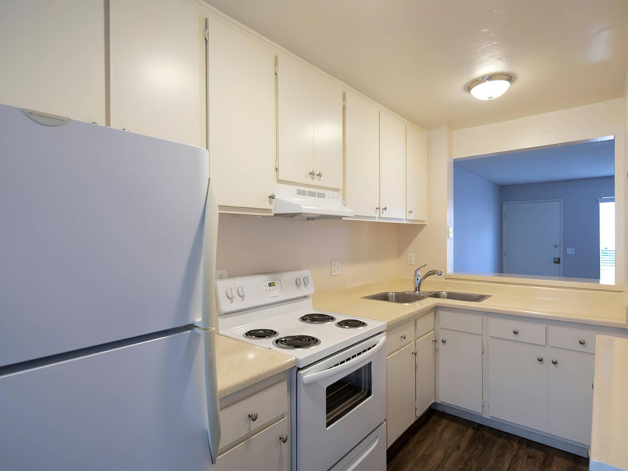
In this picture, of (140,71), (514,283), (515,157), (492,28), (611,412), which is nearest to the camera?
(611,412)

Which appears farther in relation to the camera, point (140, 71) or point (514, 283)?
point (514, 283)

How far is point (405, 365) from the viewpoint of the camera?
7.18ft

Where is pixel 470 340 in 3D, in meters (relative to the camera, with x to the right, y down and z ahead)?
(1.11, 0.74, 2.42)

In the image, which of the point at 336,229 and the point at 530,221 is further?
the point at 530,221

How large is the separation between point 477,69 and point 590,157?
3368mm

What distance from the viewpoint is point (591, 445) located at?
765mm

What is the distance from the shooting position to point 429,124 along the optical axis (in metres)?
3.09

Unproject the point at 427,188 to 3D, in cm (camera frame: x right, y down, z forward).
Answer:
(109, -45, 326)

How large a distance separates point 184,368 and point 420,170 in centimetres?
280

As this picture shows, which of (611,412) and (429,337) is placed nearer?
(611,412)

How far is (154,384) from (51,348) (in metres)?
0.22

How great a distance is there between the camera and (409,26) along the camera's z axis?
167cm

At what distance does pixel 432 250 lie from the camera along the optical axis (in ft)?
10.6

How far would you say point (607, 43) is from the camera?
1.76m

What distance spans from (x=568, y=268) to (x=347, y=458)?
6.13 meters

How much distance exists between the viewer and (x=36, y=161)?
62 cm

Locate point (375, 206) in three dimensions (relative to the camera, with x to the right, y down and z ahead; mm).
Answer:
(453, -212, 2493)

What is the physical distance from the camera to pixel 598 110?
8.38 ft

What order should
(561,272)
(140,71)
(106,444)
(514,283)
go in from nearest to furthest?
(106,444) < (140,71) < (514,283) < (561,272)

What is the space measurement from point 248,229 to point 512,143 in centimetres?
241

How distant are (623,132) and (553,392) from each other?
193 centimetres

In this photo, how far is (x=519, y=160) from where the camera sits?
4.55 m
